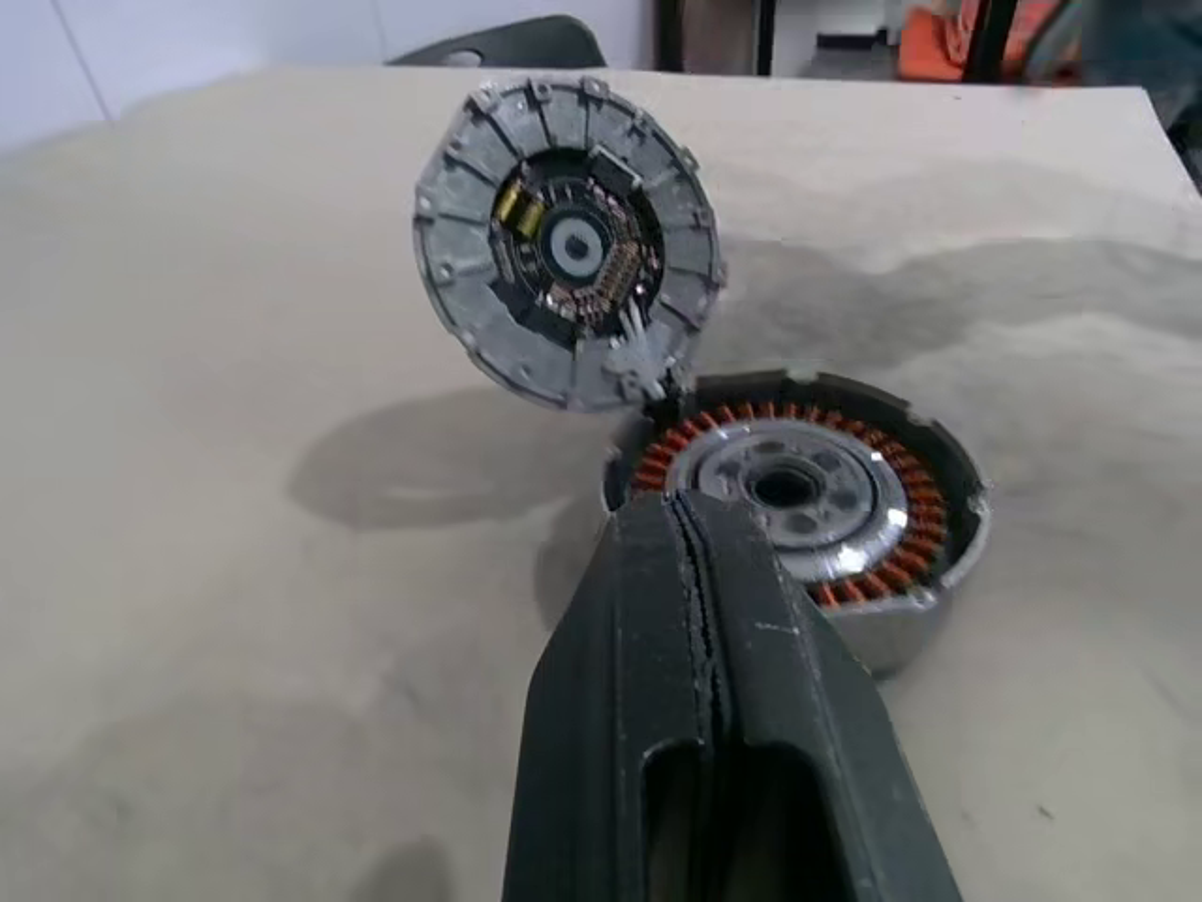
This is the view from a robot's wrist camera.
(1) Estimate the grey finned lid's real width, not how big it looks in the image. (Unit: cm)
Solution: 8.7 centimetres.
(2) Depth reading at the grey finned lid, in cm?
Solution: 19.4 centimetres.
